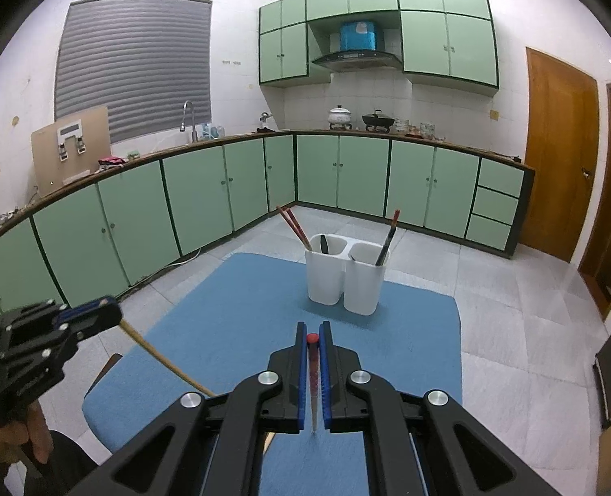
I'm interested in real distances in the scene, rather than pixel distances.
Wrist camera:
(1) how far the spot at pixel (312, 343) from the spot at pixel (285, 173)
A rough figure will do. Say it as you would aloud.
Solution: Two hundred thirty-seven centimetres
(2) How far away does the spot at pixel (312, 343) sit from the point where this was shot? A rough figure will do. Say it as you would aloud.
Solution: Eleven centimetres
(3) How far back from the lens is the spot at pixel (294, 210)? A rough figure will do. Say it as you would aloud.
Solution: Two hundred forty-nine centimetres
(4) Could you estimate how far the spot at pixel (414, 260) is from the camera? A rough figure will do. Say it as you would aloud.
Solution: One hundred sixty-one centimetres
